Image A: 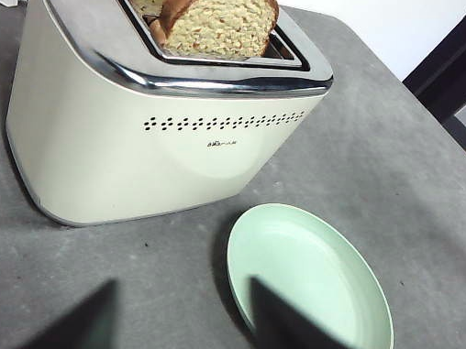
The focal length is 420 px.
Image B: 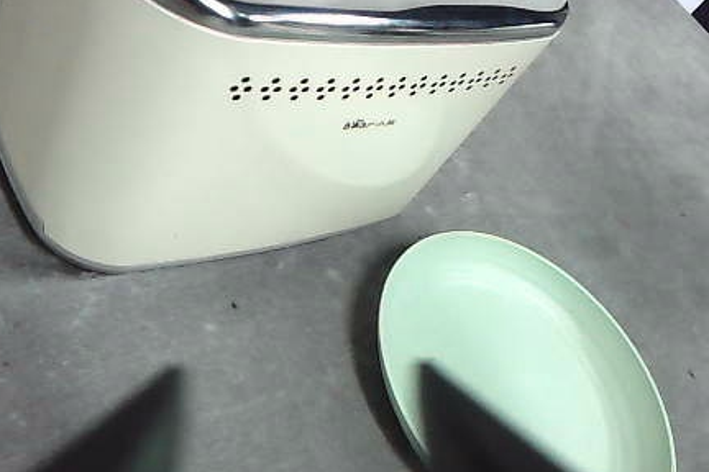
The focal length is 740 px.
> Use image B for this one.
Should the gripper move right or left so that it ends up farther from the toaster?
right
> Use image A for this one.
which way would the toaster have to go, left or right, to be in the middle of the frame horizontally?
right
